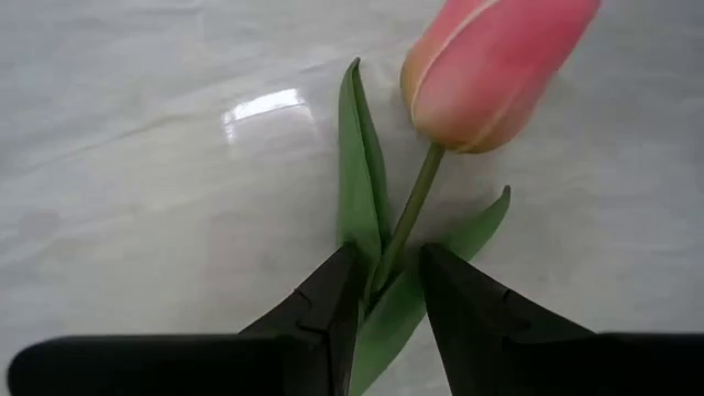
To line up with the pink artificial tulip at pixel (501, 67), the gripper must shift right.
